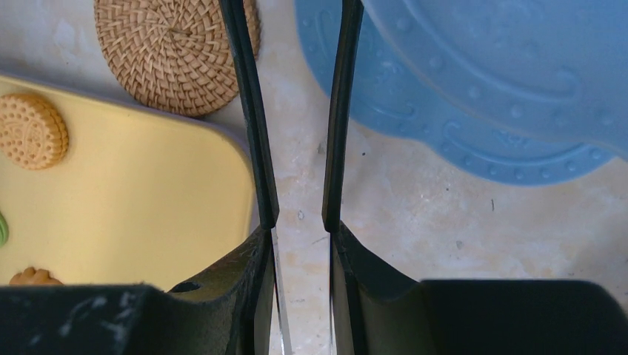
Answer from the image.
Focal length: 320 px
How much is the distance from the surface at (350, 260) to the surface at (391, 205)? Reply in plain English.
It comes to 11.2 cm.
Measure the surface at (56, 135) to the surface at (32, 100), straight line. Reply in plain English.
About 2.4 cm apart.
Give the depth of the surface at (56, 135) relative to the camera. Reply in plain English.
Somewhere near 20.0 cm.
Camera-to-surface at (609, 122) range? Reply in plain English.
Its depth is about 14.9 cm.
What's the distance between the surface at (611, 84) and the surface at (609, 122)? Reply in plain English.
It comes to 1.7 cm.
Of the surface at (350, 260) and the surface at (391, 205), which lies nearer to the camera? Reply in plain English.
Closer: the surface at (350, 260)
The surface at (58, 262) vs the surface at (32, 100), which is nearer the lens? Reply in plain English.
The surface at (32, 100), I think.
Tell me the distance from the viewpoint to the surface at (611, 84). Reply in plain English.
14.7 cm.
